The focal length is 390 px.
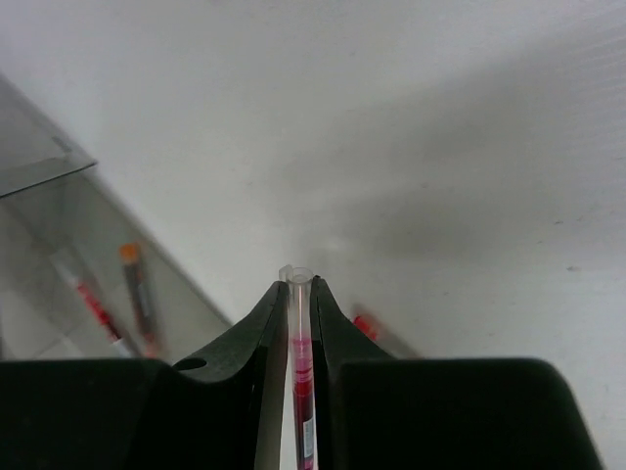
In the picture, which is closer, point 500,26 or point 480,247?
point 500,26

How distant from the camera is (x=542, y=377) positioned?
0.111 ft

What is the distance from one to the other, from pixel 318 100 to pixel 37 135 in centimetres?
19.0

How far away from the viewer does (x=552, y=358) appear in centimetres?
14.9

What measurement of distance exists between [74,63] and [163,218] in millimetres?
94

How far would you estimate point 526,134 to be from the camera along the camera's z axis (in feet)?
0.391

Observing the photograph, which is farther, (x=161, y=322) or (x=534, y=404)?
(x=161, y=322)

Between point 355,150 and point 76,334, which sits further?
point 76,334

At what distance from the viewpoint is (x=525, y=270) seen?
13.8 centimetres

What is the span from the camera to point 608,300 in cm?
12.9

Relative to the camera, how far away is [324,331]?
0.092 meters

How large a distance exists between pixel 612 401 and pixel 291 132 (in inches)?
6.37

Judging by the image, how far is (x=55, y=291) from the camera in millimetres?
331

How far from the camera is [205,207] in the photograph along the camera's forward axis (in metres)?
0.204

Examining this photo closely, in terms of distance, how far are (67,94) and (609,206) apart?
26.2 cm

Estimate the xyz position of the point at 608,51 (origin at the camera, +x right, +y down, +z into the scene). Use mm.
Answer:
(78, -49, 102)

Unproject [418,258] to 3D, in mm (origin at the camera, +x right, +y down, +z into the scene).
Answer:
(42, 8, 157)
